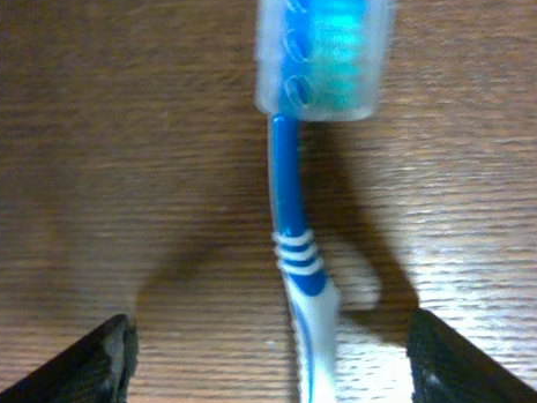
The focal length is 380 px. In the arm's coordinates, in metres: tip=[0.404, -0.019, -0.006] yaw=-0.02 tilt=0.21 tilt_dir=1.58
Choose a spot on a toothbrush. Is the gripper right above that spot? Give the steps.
Toothbrush: at (322, 28)
Where the gripper would land: (255, 328)
Gap right in the image ≈ 0.013 m
Gap up in the image ≈ 0.071 m
Image right, in the arm's axes = (cos(yaw), sin(yaw)) = (cos(-0.02), sin(-0.02)) = (1.000, -0.020)
Image up, in the arm's axes = (-sin(yaw), cos(yaw)) = (0.020, 1.000)
Move = gap right × image right + gap up × image up = 0.013 × (1.000, -0.020) + 0.071 × (0.020, 1.000) = (0.014, 0.071) m
Target = tip + move = (0.404, -0.019) + (0.014, 0.071) = (0.418, 0.052) m
Length of the move = √(0.014² + 0.071²) = 0.072 m
Lined up (within 0.02 m)? 0.072 ≥ 0.02, so no
